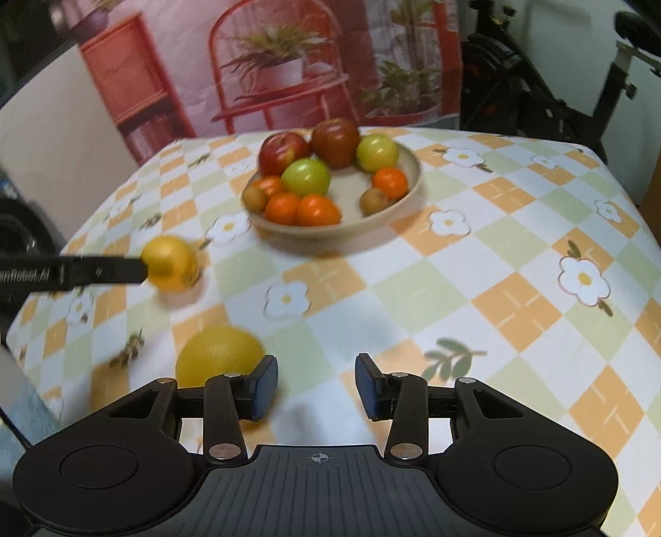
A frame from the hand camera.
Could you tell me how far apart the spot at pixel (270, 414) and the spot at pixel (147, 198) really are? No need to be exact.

Around 44 cm

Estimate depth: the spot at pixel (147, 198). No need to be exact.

Around 46 cm

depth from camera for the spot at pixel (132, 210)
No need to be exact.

Around 45 cm

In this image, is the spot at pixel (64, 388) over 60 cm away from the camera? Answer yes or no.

No

